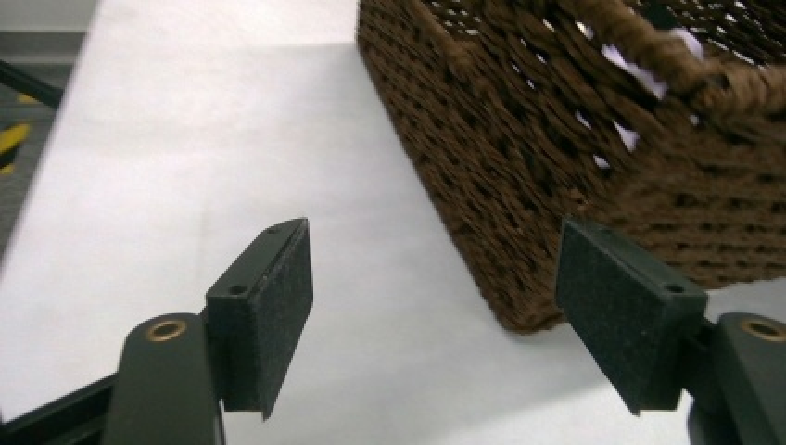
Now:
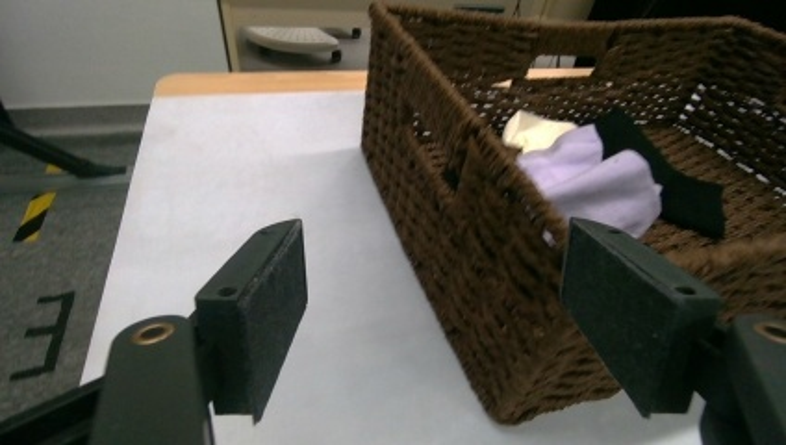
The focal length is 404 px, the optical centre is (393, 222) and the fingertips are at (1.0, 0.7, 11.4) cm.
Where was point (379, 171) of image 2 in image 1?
[376, 61]
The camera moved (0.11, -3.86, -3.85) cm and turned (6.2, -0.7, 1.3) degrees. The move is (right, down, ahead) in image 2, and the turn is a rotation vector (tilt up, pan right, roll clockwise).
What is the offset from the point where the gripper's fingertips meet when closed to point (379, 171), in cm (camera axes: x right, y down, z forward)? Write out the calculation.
Same point in image 1: (376, 61)
Lens distortion: small
With the camera's turn undone = (376, 61) rotated by (-6.2, 0.7, -1.3) degrees = (378, 110)
Shift in y = 110 - 171 = -61 px
Pixels from centre = 110 - 222 = -112 px
Depth = (focal length * move down - pixels from centre * move ahead) / shift = (404 * (-3.86) - (-112) * (-3.85)) / (-61) = (-1559.44 - 431.2) / (-61) = -1990.64 / (-61) = 32.6 cm
Right of the camera = (x - centre x) * depth / focal length = (379 - 393) * 32.6 / 404 = -1.1 cm
Down from the camera = (y - centre y) * depth / focal length = (171 - 222) * 32.6 / 404 = -4.1 cm
From the fingertips = (right, down, depth) - fingertips = (-1.1, -4.1, 32.6) - (1.0, 0.7, 11.4) = (-2.1, -4.8, 21.2) cm
Would the fingertips close on that exact spot? no
